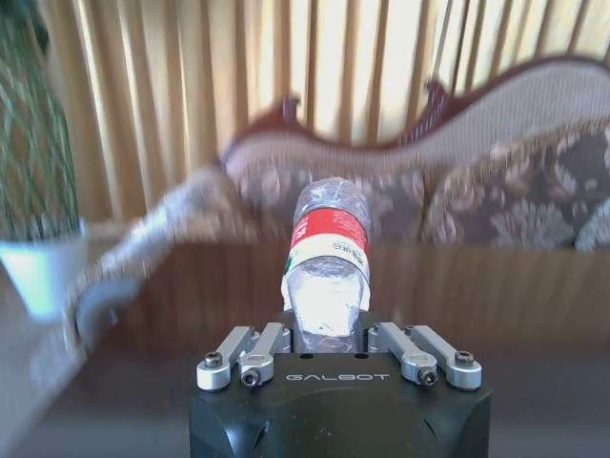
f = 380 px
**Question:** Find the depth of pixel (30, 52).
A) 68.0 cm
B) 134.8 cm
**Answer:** B

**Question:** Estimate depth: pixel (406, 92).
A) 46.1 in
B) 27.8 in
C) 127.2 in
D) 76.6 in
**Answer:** D

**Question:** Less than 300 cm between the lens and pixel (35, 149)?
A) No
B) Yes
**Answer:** B

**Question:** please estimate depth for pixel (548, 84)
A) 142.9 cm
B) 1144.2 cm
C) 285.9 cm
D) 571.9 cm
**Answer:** A

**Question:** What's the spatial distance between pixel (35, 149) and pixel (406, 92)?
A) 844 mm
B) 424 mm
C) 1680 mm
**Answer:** C

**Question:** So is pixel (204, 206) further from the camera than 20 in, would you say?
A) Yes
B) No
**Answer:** A

